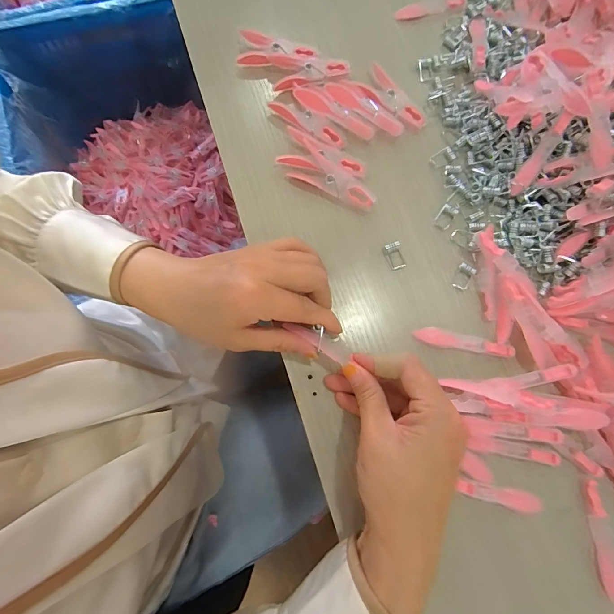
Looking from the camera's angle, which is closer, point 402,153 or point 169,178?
point 402,153

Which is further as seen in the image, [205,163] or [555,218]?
[205,163]

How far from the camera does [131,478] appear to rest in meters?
0.24

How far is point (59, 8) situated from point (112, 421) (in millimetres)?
941

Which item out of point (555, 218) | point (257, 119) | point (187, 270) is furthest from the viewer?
point (257, 119)

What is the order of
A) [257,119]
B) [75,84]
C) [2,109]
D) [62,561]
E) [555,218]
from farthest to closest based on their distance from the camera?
[75,84] → [2,109] → [257,119] → [555,218] → [62,561]

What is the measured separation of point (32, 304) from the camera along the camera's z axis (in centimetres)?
23.3

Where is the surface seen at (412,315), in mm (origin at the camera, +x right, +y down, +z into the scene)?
(88, 6, 298)

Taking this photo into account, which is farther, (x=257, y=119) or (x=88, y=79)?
(x=88, y=79)

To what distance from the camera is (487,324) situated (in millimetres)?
302

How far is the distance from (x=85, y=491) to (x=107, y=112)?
0.99m

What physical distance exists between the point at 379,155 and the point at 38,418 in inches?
12.48

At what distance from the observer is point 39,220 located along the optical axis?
278 mm

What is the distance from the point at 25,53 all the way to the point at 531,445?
3.702ft

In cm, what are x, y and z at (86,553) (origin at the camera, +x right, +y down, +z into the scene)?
(-11.9, 13.2, 20.0)

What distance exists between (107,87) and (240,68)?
0.74 m

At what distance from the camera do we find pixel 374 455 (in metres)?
0.22

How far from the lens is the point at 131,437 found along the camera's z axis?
0.26 meters

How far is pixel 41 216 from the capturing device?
279mm

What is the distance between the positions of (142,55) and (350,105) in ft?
2.60

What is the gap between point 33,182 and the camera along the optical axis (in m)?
0.29

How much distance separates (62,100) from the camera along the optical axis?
84.0 cm

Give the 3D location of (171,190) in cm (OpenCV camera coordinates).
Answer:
(-29.9, -26.0, 78.5)
